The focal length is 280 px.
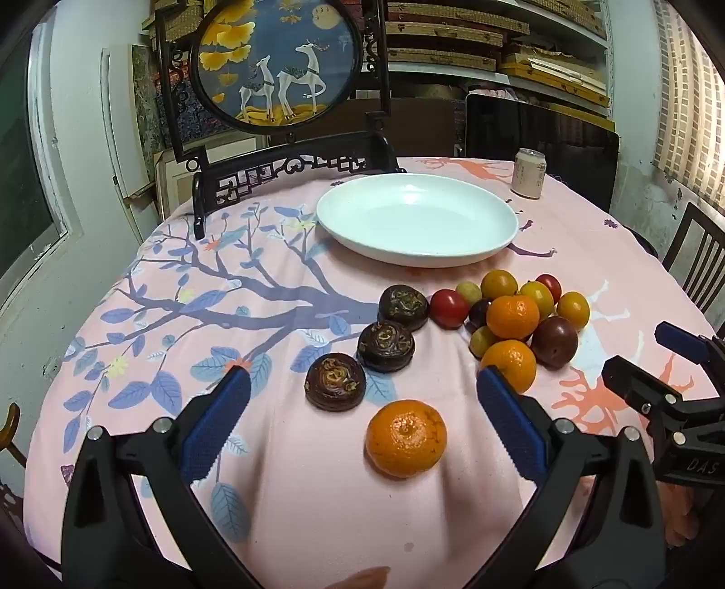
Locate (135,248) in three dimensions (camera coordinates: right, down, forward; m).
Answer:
(-1.131, -0.194, 1.040)

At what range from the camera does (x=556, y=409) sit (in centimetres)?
15.2

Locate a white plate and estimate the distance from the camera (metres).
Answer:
(417, 217), 0.368 metres

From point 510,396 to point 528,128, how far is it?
133.5 cm

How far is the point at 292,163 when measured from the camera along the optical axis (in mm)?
465

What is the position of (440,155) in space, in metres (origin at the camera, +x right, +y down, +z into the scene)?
(0.350, -0.594, 1.124)

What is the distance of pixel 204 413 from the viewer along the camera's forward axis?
0.240 ft

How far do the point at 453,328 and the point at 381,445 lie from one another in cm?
12.4

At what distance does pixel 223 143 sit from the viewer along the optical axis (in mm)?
1036

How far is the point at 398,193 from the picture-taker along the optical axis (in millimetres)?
424

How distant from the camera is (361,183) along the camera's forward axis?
1.357 feet

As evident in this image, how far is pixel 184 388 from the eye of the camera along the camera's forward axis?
180 mm

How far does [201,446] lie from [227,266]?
0.279 metres

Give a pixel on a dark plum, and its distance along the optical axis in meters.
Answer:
[555, 347], 0.169 meters

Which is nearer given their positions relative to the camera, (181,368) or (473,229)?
(181,368)

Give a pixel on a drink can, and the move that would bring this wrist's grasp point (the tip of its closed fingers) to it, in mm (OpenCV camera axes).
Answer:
(529,173), offset (311, -247, 290)

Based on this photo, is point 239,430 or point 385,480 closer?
point 385,480

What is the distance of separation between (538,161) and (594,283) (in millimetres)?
277

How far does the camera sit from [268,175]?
1.497 feet

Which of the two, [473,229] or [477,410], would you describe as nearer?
[477,410]
